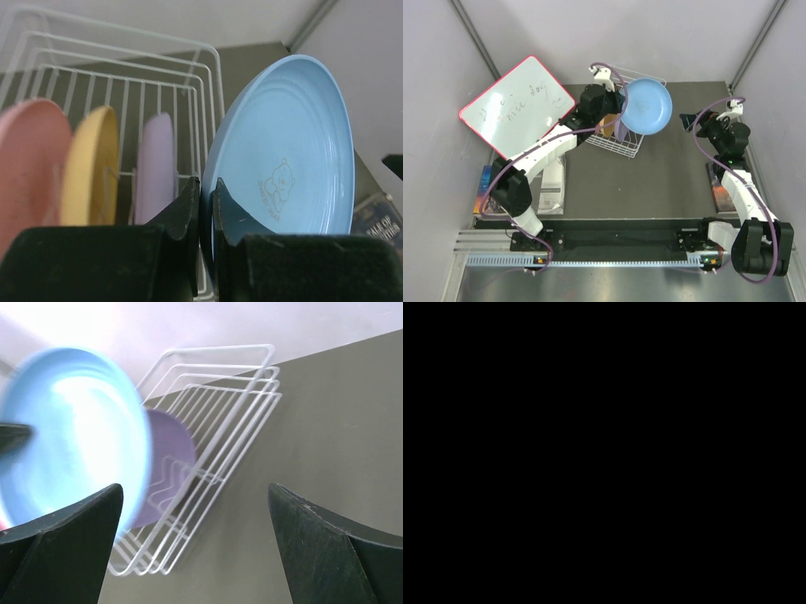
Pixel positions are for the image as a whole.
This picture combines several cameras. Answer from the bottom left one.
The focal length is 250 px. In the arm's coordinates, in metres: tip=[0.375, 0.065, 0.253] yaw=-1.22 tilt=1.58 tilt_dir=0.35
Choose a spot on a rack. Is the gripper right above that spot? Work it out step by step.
Rack: at (233, 409)
Where the gripper would land: (295, 576)
Gap right in the image ≈ -0.044 m
Gap up in the image ≈ 0.329 m
Image right, in the arm's axes = (cos(yaw), sin(yaw)) = (cos(-1.22), sin(-1.22)) = (0.344, -0.939)
Image up, in the arm's axes = (-sin(yaw), cos(yaw)) = (0.939, 0.344)
Move = gap right × image right + gap up × image up = -0.044 × (0.344, -0.939) + 0.329 × (0.939, 0.344) = (0.294, 0.154) m
Target = tip + move = (0.375, 0.065) + (0.294, 0.154) = (0.669, 0.219) m
Distance to move = √(0.294² + 0.154²) = 0.332 m
Lined up (within 0.02 m)? 0.332 ≥ 0.02, so no
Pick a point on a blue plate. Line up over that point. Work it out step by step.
Blue plate: at (69, 434)
Where the gripper would land: (295, 576)
Gap right in the image ≈ -0.143 m
Gap up in the image ≈ 0.103 m
Image right, in the arm's axes = (cos(yaw), sin(yaw)) = (cos(-1.22), sin(-1.22)) = (0.344, -0.939)
Image up, in the arm's axes = (-sin(yaw), cos(yaw)) = (0.939, 0.344)
Move = gap right × image right + gap up × image up = -0.143 × (0.344, -0.939) + 0.103 × (0.939, 0.344) = (0.048, 0.170) m
Target = tip + move = (0.375, 0.065) + (0.048, 0.170) = (0.423, 0.235) m
Distance to move = √(0.048² + 0.170²) = 0.177 m
Lined up before moving (within 0.02 m)? 0.177 ≥ 0.02, so no
